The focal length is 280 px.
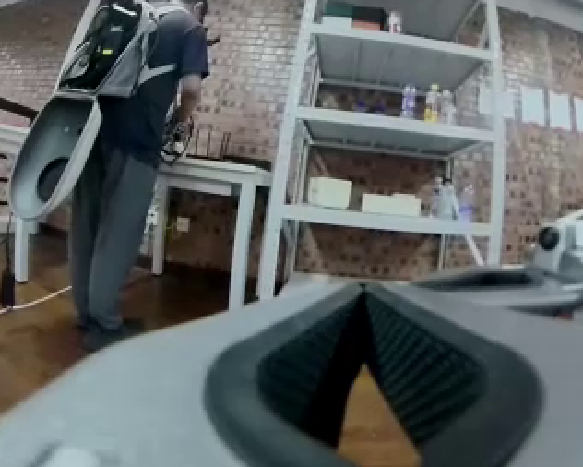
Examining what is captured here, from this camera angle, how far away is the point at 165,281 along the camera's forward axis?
5.640 feet

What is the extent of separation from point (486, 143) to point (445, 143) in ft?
0.708

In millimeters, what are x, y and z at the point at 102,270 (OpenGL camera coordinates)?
(-665, -159, -957)

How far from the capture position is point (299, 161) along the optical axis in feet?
5.410

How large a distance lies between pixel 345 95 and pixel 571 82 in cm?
188.4

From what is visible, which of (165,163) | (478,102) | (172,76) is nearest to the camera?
(172,76)

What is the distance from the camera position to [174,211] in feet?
5.931

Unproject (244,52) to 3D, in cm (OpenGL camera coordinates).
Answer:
(-37.3, 120.7, -165.0)

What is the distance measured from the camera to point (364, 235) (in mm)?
1653

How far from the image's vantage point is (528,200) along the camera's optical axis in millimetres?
1467

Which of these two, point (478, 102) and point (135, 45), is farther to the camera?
point (478, 102)

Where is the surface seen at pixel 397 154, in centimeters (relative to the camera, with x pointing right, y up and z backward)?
(64.3, 46.5, -155.7)

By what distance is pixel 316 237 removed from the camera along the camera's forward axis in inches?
66.73

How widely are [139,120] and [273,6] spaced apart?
1443 millimetres

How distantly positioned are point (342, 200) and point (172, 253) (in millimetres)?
1225

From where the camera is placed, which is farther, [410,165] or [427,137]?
[410,165]

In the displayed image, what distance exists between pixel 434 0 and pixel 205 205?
6.062ft

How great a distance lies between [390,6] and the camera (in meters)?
1.168

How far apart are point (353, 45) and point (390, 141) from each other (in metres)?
0.555

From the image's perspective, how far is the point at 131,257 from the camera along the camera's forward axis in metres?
1.035

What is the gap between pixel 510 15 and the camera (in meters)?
1.282

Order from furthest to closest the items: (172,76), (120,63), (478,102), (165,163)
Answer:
(478,102), (165,163), (172,76), (120,63)

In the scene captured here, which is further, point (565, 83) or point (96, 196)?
point (565, 83)
